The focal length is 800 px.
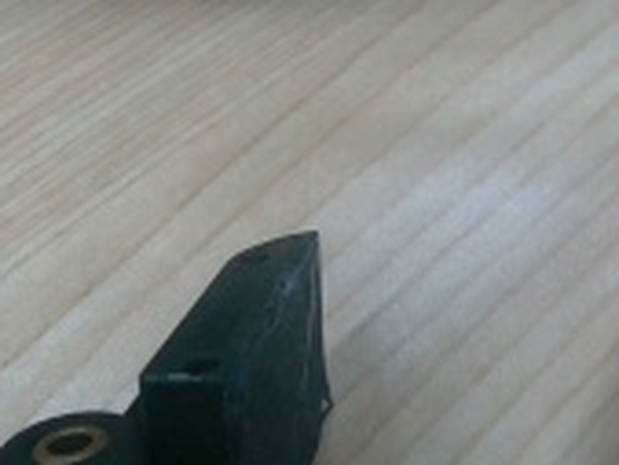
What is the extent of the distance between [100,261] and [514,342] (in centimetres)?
6.1

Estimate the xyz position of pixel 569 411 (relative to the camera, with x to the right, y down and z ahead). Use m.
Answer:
(0.034, 0.024, 0.101)

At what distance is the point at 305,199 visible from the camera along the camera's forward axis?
124mm

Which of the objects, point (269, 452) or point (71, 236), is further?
point (71, 236)

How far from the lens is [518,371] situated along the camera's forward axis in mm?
104

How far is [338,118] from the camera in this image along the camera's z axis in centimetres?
13.1

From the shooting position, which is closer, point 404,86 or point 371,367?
point 371,367

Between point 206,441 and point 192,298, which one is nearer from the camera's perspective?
point 206,441

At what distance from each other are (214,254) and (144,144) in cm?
2.4

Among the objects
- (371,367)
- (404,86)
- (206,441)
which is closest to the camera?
(206,441)

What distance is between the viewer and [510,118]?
12.6 cm

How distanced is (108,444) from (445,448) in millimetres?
48

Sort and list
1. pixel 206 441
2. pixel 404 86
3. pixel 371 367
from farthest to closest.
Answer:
1. pixel 404 86
2. pixel 371 367
3. pixel 206 441

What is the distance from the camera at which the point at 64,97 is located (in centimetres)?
14.1

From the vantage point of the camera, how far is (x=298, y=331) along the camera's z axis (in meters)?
0.086

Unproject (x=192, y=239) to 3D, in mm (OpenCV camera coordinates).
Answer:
(-17, 1, 123)

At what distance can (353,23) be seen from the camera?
141mm

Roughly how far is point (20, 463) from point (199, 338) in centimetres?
1.7

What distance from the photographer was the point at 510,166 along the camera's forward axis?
121 mm

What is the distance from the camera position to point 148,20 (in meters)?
0.148

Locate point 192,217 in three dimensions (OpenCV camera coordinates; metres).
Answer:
(-0.017, -0.002, 0.125)
